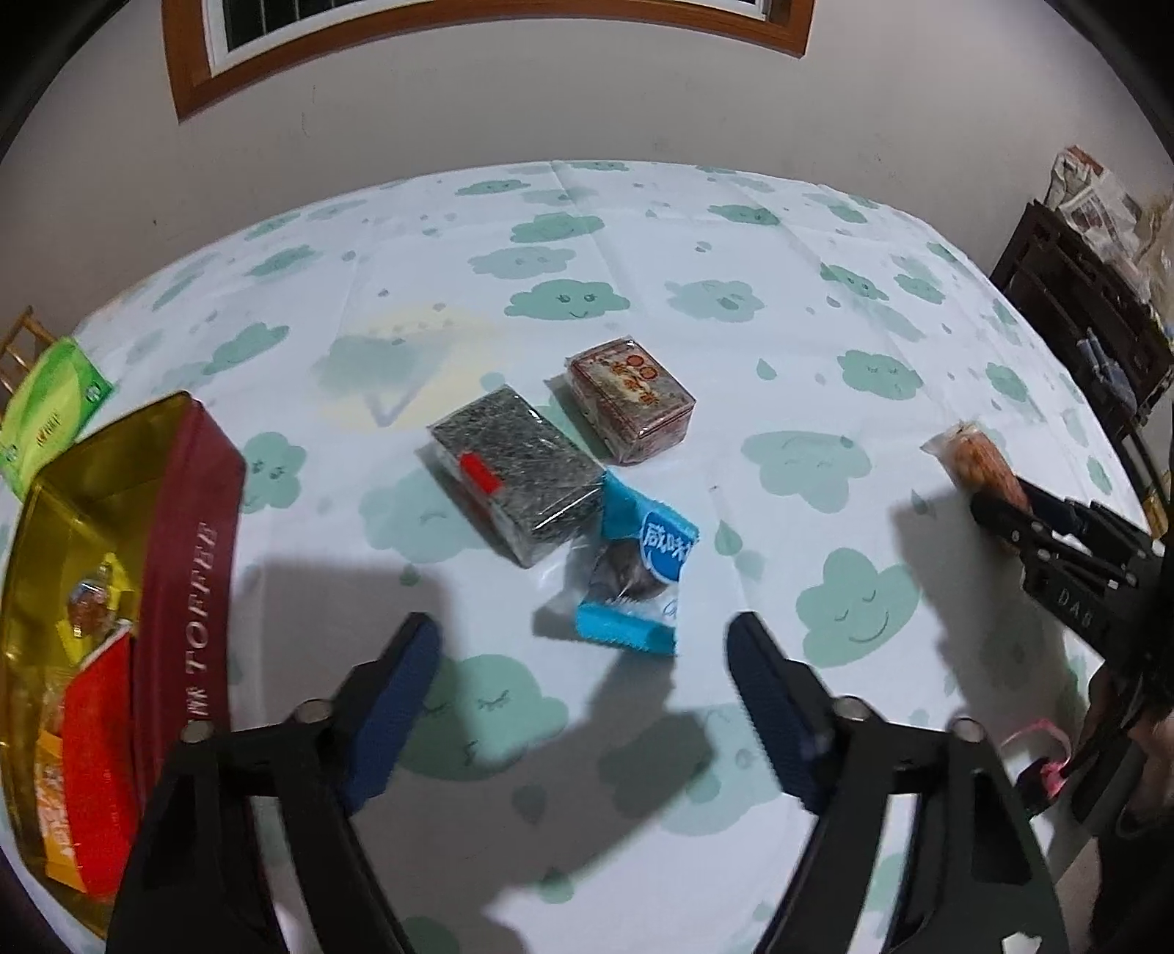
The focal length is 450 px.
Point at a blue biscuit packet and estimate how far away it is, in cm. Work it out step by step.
Pixel: (629, 604)
Endpoints: (623, 645), (652, 500)
Apparent size = √((652 − 623)² + (645 − 500)²) = 148 px
True size ≈ 4.5 cm
Depth = focal length × true size ÷ apparent size = 450 × 4.5 ÷ 148 = 13.7 cm
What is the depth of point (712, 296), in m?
0.247
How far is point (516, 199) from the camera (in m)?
0.316
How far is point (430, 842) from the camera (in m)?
0.105
